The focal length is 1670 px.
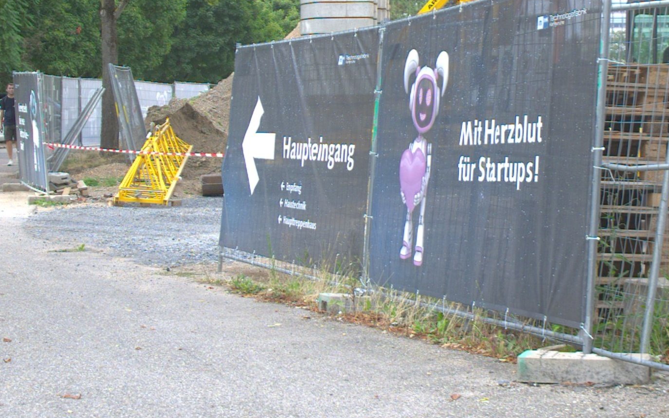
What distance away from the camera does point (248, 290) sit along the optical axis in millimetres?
12982

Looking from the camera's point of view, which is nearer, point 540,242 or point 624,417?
point 624,417

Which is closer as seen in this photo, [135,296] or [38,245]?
[135,296]

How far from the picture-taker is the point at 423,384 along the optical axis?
28.7ft

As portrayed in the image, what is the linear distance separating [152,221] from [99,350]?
1149 centimetres

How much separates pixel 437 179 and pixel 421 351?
119 cm

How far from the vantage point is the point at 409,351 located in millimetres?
9936

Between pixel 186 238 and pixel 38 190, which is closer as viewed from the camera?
pixel 186 238

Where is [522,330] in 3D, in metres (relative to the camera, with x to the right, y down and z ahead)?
(1.02, 0.65, 9.10)

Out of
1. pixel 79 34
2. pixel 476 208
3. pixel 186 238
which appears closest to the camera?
pixel 476 208

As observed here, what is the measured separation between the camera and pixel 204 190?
2800cm

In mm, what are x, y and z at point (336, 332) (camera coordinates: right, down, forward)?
(13, 792, 10802)

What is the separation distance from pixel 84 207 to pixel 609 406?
17.1 metres

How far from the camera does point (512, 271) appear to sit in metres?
9.16

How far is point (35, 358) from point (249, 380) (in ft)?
5.07

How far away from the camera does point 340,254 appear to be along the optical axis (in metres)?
12.1

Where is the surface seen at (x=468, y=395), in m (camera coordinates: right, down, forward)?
(0.68, 0.94, 8.45)

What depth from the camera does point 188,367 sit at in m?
9.33

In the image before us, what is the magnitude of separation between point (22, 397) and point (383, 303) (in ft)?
11.0

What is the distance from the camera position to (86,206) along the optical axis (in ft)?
78.9

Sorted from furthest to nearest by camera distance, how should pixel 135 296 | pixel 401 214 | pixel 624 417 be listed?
pixel 135 296
pixel 401 214
pixel 624 417

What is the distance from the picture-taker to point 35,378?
353 inches

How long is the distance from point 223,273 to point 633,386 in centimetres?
763
